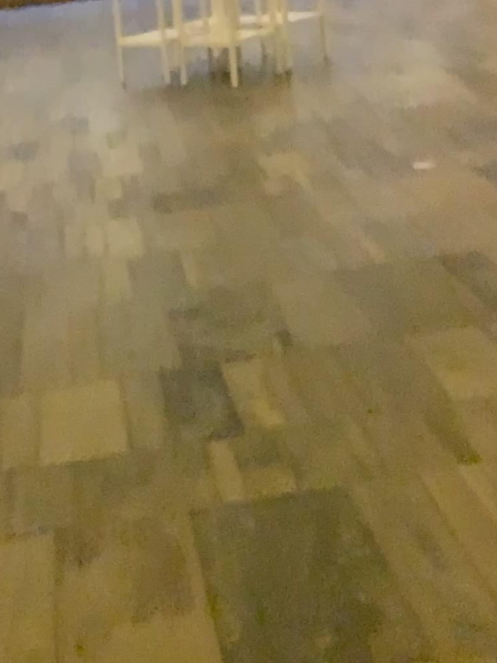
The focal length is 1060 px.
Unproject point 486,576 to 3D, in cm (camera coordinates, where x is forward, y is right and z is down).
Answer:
(195, 44, 45)

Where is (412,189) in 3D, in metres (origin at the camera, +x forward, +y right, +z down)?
(4.43, 0.67, -0.58)

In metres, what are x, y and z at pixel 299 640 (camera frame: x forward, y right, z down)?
(1.82, 0.09, 0.54)

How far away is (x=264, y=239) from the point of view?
4.00m

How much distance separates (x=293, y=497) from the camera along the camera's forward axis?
2.27m

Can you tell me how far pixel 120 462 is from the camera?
2487 mm

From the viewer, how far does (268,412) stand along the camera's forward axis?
2.65 meters

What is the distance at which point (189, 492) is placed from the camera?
2.34 m

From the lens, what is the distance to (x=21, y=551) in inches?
84.9

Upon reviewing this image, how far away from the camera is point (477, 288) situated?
3.33 meters

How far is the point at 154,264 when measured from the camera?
3830mm

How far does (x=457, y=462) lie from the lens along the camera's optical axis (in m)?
2.34
